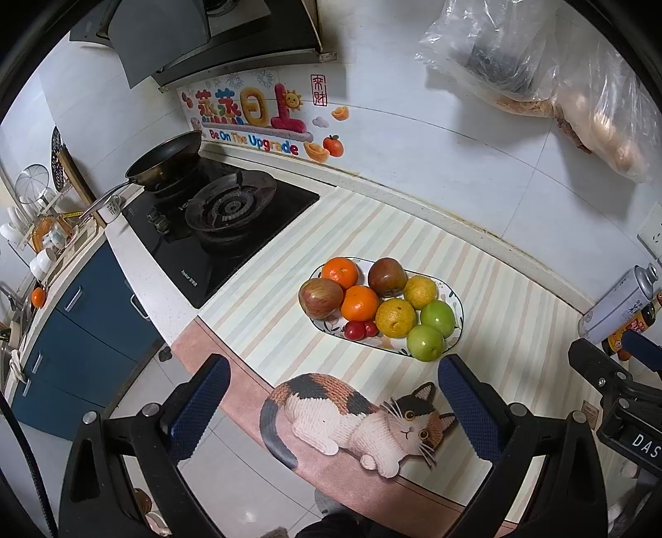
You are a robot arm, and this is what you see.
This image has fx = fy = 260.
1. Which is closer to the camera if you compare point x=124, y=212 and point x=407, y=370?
point x=407, y=370
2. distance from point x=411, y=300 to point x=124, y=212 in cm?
102.3 centimeters
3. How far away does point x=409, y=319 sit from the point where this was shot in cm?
35.6 centimeters
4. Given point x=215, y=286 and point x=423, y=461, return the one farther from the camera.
point x=215, y=286
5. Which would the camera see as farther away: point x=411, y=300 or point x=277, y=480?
point x=277, y=480
